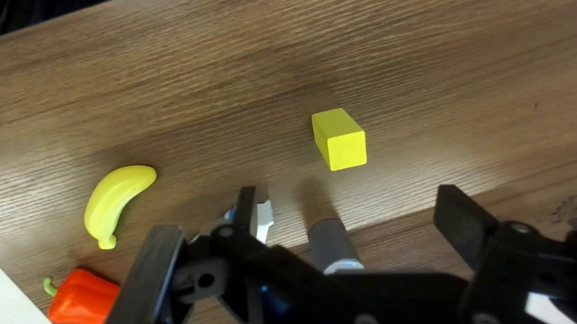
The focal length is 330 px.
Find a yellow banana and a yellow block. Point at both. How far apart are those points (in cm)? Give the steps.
Yellow banana: pixel (116, 200), depth ≈ 29.0 cm
Yellow block: pixel (341, 139), depth ≈ 24.1 cm
Difference across the image ≈ 19.6 cm
Depth difference = 29.0 - 24.1 = 4.9 cm
Distance = √(difference across the image² + depth difference²) = √(19.6² + 4.9²) = 20.2 cm
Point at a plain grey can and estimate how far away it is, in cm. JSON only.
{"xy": [334, 245], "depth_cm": 32.1}
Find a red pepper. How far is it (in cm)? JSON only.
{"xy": [86, 297], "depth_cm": 32.3}
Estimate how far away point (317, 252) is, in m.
0.328
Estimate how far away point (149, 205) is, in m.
0.319
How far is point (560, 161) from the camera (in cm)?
35.6
